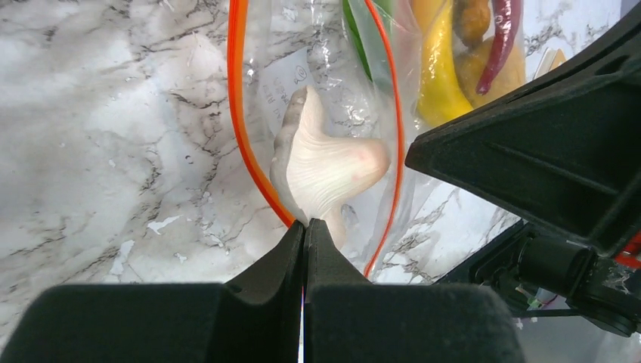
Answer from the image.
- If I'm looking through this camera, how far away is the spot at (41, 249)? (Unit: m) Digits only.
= 0.172
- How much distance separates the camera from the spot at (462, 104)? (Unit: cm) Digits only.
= 26.2
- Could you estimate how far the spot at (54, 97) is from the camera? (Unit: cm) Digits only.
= 16.3
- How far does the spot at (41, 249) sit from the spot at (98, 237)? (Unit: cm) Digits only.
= 2.5
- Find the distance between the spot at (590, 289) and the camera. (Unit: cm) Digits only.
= 32.3
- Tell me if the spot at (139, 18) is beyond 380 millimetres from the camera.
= no
